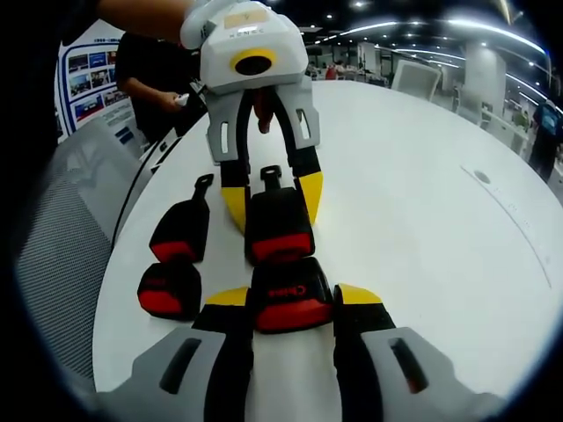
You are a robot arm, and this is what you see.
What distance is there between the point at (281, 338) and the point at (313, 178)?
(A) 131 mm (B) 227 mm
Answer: (A) 131 mm
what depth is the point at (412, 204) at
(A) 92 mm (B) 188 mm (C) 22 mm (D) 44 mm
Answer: (B) 188 mm
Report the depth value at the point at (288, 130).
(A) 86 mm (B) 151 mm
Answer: (B) 151 mm
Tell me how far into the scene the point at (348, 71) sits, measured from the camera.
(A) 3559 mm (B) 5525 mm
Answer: (A) 3559 mm
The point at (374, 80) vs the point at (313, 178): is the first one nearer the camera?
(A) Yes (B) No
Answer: (B) No
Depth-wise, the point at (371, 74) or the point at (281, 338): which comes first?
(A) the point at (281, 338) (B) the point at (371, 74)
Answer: (A) the point at (281, 338)
